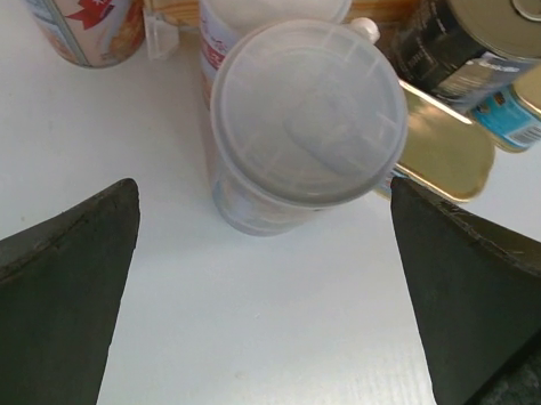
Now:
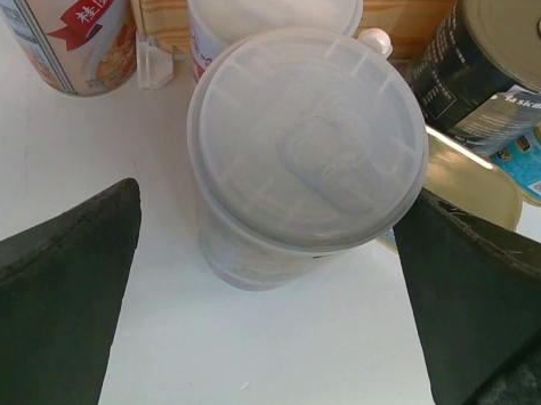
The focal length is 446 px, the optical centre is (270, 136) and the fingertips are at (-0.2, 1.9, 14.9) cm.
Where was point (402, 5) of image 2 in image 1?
out of view
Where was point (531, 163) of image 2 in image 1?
[506, 116]
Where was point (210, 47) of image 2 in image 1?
[220, 32]
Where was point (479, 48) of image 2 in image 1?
[457, 19]
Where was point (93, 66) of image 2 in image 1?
[106, 42]
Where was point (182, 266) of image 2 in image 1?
[196, 215]
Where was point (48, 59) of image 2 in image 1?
[66, 38]
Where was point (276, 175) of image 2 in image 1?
[285, 146]
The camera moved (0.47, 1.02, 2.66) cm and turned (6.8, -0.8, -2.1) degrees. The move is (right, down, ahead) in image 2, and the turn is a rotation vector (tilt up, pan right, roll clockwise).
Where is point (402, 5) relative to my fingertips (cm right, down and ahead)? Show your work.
Same point in image 1: out of view, so can't triangulate
Estimated depth ≈ 23.8 cm
Right of the camera = (x − centre x) × depth / focal length = (402 − 270) × 23.8 / 446 = 7.0 cm
Down from the camera = (y − centre y) × depth / focal length = (5 − 136) × 23.8 / 446 = -7.0 cm
Offset = (right, down, depth) − fingertips = (7.0, -7.0, 23.8) − (-0.2, 1.9, 14.9) = (7.2, -8.9, 8.9) cm
Would closing now pinch that exact spot? no
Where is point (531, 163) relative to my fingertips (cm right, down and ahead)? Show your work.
Same point in image 1: (506, 116)
Lens distortion: small
With the camera's turn undone = (506, 116) rotated by (-6.8, 0.8, 2.1) degrees = (514, 178)
Parallax in x = 514 − 531 = -17 px
Pixels from centre = 514 − 270 = 244 px
Depth = (focal length × move right − pixels from centre × move ahead) / parallax = (446 × 0.47 − 244 × 2.66) / (-17) = (209.62 − 649.04) / (-17) = -439.42 / (-17) = 25.8 cm
Right of the camera ≈ 15.3 cm
Down from the camera ≈ 1.6 cm
Offset = (right, down, depth) − fingertips = (15.3, 1.6, 25.8) − (-0.2, 1.9, 14.9) = (15.5, -0.3, 10.9) cm
Would closing now pinch that exact spot? no
